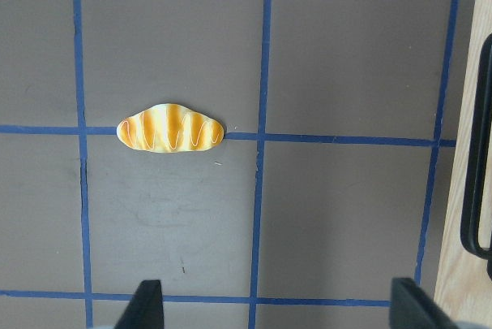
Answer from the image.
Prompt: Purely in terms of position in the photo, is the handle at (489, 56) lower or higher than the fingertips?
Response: higher

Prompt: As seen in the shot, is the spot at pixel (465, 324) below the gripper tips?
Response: yes

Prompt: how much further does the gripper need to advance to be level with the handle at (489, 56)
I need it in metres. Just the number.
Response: 0.175

